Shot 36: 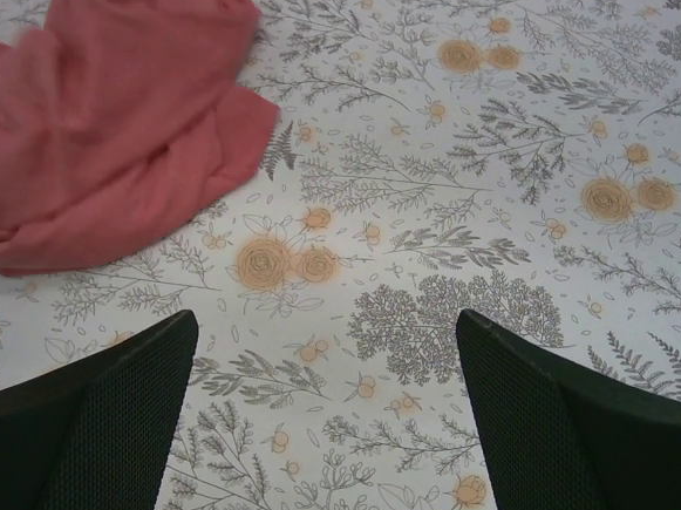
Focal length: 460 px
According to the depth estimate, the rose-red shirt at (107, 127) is 34.6 cm from the camera.
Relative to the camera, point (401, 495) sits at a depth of 29.6 cm.
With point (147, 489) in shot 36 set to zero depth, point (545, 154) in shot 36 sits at 28.1 cm.
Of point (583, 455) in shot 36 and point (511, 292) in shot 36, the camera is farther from point (511, 292) in shot 36.
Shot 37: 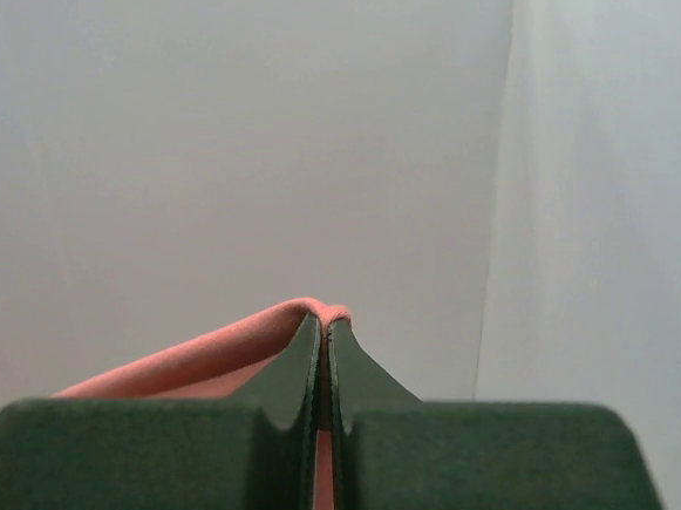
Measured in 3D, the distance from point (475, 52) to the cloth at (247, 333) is 73.3 cm.
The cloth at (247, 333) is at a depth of 15.0 cm.
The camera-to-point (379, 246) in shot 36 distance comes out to 35.8 cm.
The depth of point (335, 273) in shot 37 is 88.1 cm.
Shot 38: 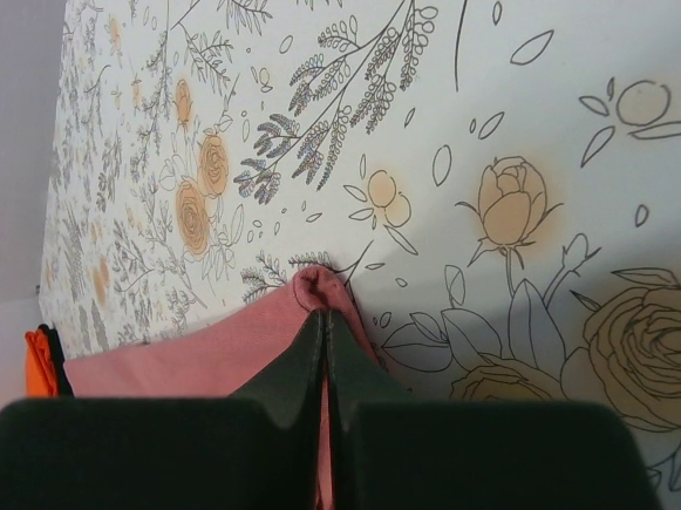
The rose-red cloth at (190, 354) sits 25.7 cm from the camera.
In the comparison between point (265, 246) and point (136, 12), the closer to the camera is point (265, 246).
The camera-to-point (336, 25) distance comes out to 13.0 cm.
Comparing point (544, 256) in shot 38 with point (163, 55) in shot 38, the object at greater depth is point (163, 55) in shot 38.
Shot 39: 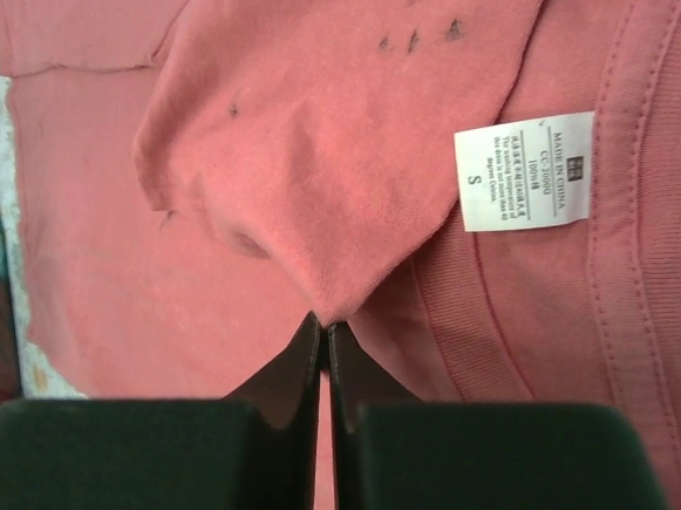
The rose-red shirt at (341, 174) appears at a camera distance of 15.7 cm.
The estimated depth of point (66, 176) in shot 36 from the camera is 32.7 cm.
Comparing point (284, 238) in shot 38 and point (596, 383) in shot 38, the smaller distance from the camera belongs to point (596, 383) in shot 38.
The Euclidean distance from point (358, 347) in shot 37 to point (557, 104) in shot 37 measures 64.8 cm.
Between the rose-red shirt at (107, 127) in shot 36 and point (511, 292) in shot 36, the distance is 33.0 cm.
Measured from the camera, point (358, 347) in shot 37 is 11.0 cm away.
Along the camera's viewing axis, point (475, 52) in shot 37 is 74.5 cm out.
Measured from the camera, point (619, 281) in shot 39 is 11.2 cm away.
